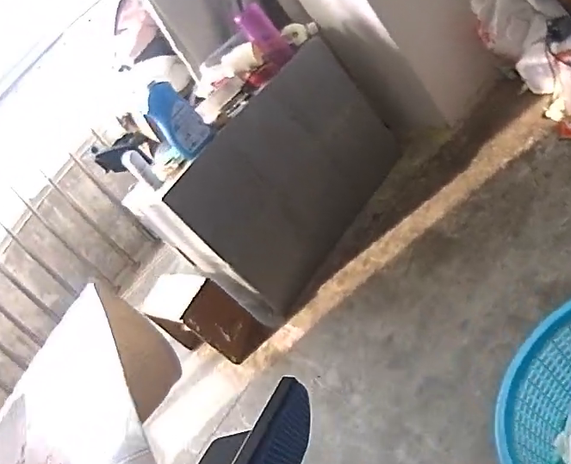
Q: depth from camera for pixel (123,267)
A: 246.8cm
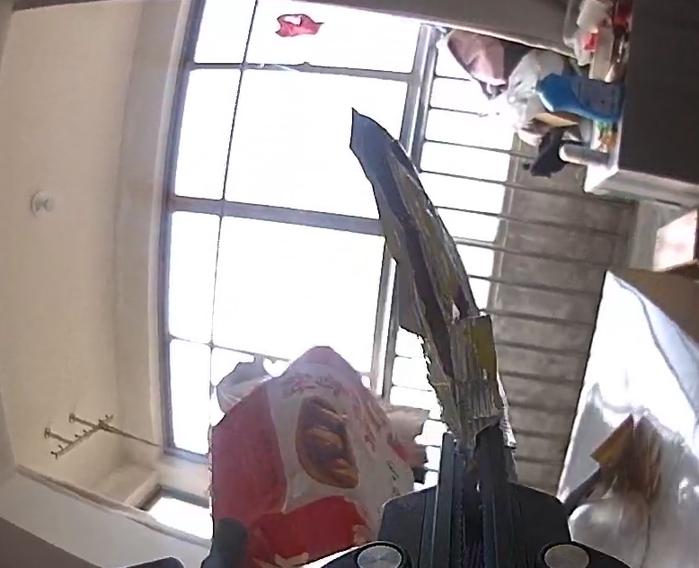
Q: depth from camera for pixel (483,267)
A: 252.6cm
